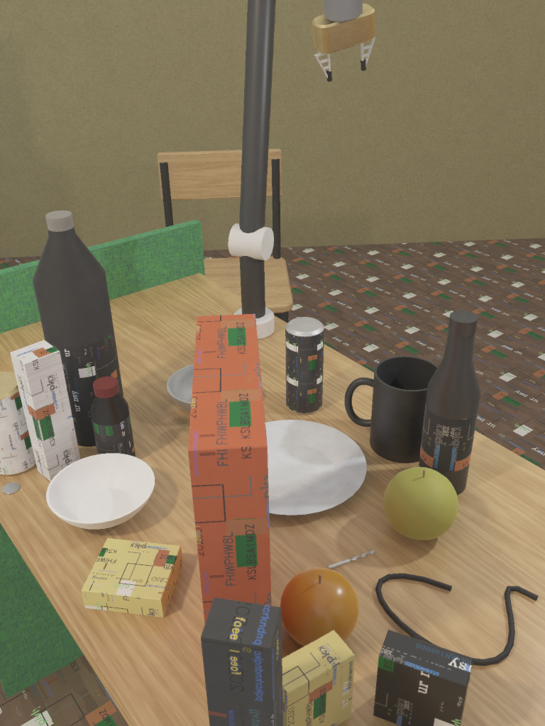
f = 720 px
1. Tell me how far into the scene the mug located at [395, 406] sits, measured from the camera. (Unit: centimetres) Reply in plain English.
The camera is 89.0 cm from the mug located at [395, 406].
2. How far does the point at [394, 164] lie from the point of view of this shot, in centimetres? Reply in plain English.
It's 374.8 cm away.
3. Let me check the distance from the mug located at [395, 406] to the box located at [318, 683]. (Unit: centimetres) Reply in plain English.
39.3 cm or so.
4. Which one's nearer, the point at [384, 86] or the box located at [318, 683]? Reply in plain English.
The box located at [318, 683] is nearer the lens.
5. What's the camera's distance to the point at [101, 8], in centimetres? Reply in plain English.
Close to 330.4 cm.
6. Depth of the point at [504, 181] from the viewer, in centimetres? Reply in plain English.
383.0 cm or so.
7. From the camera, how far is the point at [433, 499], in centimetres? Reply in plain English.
It's 76.9 cm away.
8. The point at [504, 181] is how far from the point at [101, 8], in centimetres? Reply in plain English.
Straight line: 220.0 cm.
